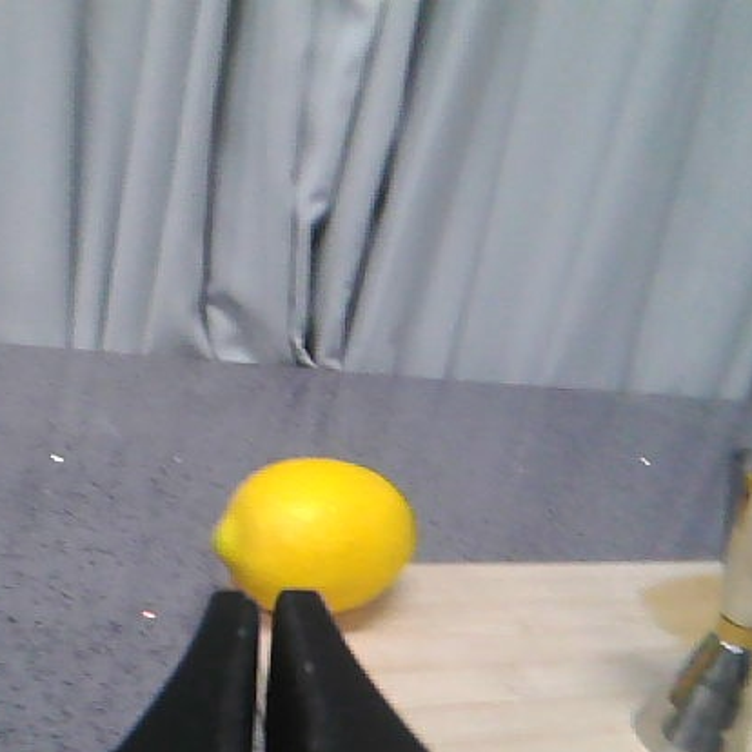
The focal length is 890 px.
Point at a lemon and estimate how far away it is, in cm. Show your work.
Position in the image: (315, 533)
Endpoints: (215, 529), (416, 540)
Apparent size = sqrt((416 - 215)**2 + (540 - 529)**2) = 201 px
Real size ~ 8.4 cm
Distance = focal length * real size / apparent size = 890 * 8.4 / 201 = 37.2 cm
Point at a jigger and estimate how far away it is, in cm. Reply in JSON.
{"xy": [745, 618], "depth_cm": 31.3}
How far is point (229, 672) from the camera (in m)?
0.091
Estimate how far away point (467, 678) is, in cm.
35.8
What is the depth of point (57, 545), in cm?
42.8
